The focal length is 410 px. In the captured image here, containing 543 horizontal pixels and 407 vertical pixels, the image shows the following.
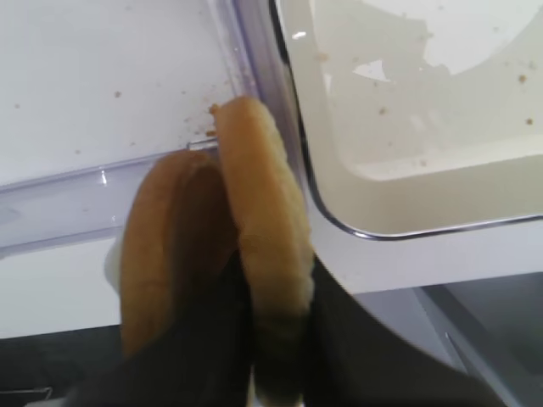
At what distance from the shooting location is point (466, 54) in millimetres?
138

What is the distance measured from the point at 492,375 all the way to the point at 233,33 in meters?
0.301

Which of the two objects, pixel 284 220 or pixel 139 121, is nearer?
pixel 284 220

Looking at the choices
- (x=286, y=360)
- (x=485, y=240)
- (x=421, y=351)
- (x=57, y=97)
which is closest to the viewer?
(x=421, y=351)

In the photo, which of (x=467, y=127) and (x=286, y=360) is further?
(x=467, y=127)

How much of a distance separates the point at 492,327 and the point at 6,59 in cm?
39.6

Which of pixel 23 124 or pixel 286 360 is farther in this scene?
pixel 23 124

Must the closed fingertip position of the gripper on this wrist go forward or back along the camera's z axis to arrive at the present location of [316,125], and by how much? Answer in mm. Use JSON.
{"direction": "forward", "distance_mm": 33}

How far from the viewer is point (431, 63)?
5.53 inches

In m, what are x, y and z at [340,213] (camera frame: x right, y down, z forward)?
(0.025, 0.011, 0.153)

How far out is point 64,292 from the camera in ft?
0.715

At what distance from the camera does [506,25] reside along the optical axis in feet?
0.435

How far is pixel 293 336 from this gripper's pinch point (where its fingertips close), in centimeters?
3.3

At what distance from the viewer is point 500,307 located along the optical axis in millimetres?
385

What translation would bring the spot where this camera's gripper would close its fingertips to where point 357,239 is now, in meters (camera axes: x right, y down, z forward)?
(0.038, -0.002, 0.070)

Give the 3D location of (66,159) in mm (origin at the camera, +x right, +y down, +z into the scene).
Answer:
(-84, -10, 170)

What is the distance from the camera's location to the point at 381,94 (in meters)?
0.147

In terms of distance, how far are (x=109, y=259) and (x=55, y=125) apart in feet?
0.227

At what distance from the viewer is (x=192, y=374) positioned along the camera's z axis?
60mm

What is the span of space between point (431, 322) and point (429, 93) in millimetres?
328

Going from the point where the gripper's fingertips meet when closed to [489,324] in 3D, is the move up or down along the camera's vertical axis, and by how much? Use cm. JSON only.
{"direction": "down", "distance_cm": 9.5}

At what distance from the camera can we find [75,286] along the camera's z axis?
0.215m

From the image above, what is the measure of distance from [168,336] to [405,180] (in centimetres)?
12.0

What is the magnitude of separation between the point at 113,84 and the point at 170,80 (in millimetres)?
21

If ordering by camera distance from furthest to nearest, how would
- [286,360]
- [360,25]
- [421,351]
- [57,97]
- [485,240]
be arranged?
[485,240]
[57,97]
[360,25]
[286,360]
[421,351]

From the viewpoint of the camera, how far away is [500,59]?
13.9cm

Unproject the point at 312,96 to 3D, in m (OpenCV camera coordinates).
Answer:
(0.014, -0.031, 0.148)
